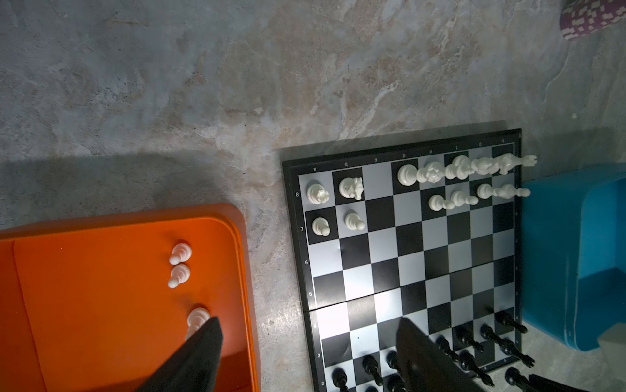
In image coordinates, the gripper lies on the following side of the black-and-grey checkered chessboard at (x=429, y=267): left.
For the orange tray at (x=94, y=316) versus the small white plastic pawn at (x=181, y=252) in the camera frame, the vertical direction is down.
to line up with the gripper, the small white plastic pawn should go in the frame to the right.
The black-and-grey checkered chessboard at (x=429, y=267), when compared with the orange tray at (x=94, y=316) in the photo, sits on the right.
